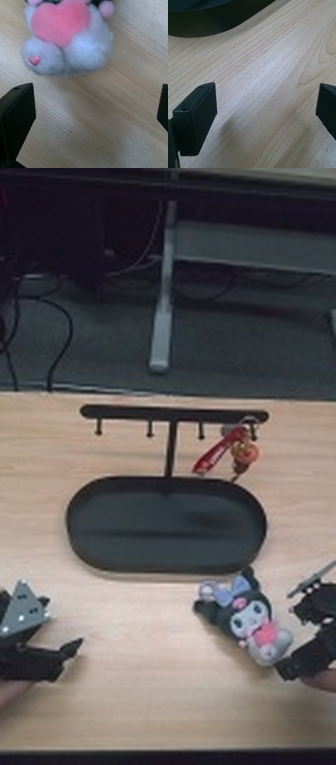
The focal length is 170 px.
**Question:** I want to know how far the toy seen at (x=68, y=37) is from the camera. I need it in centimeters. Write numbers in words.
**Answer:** Nine centimetres.

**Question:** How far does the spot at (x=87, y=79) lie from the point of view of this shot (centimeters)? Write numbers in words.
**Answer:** Fourteen centimetres.

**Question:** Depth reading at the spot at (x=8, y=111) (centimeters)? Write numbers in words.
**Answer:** Seven centimetres.

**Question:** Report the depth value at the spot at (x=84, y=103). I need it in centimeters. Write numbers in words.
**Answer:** Fourteen centimetres.

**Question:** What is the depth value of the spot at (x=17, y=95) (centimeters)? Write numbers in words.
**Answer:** Eight centimetres.

